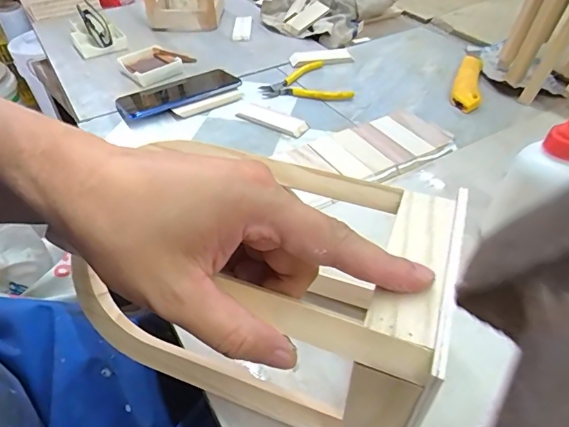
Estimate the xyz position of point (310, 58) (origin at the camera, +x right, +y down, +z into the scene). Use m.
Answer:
(0.039, -0.237, 0.652)

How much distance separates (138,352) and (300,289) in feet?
0.492

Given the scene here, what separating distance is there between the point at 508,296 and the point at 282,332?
0.108 meters

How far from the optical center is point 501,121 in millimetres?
537

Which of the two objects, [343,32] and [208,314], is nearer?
[208,314]

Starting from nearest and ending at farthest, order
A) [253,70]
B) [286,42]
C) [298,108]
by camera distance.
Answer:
1. [298,108]
2. [253,70]
3. [286,42]

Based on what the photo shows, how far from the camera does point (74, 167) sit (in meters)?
0.187

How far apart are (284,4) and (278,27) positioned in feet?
0.264

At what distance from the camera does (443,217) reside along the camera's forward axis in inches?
9.19

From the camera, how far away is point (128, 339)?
11.58 inches

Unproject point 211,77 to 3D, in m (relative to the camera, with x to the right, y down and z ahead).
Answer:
(-0.132, -0.247, 0.766)

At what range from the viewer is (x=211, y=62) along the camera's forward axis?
65.4 cm

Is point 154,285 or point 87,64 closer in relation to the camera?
point 154,285

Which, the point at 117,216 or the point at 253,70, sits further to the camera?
the point at 253,70

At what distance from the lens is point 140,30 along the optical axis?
916 millimetres

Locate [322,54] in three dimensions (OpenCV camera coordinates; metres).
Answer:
(0.060, -0.251, 0.675)

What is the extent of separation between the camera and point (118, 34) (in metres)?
0.716

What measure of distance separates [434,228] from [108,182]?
163 mm

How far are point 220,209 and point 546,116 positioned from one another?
502 millimetres

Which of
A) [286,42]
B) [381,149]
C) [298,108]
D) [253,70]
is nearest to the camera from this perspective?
[381,149]

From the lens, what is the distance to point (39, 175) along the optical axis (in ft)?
0.611

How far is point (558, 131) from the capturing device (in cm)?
31.4

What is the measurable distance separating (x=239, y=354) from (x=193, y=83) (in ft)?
2.283
